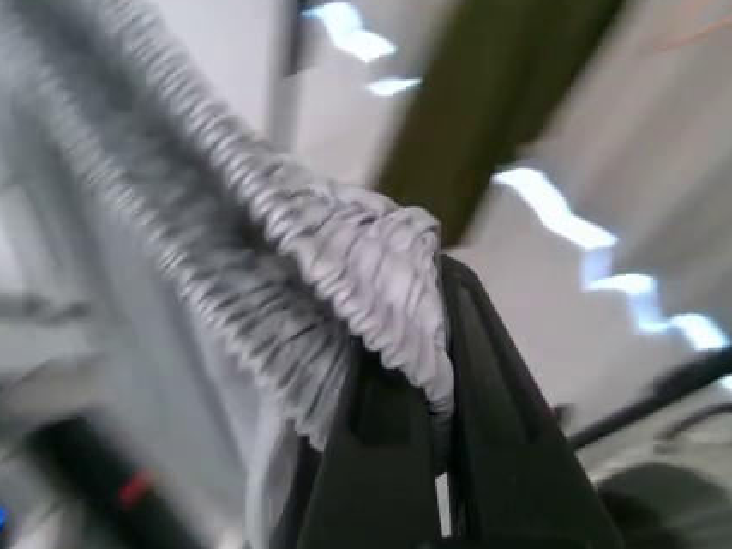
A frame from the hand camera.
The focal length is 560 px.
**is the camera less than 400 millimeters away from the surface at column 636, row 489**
no

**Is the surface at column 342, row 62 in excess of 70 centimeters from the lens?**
yes

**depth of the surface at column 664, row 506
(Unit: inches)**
Its depth is about 36.0 inches.

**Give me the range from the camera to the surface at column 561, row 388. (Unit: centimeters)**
120.9 centimeters.

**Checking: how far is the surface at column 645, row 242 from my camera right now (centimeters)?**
The depth is 131.4 centimeters.

